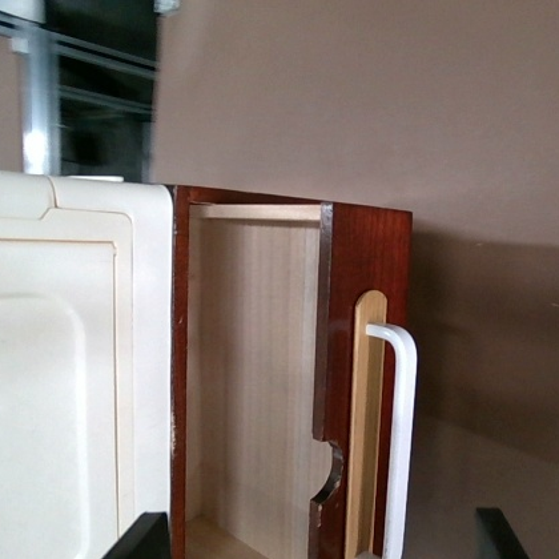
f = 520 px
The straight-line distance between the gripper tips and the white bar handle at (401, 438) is 15.6cm.
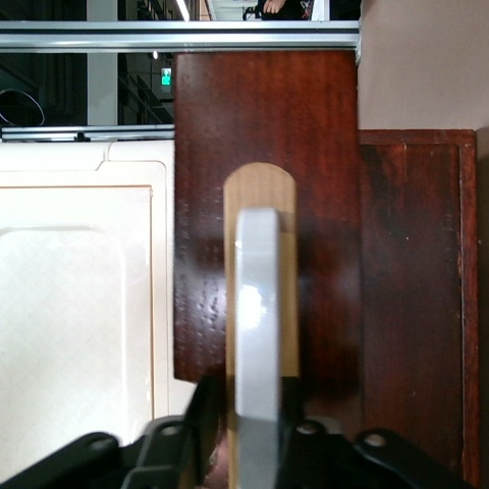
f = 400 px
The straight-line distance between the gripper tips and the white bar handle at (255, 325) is 4.6cm.
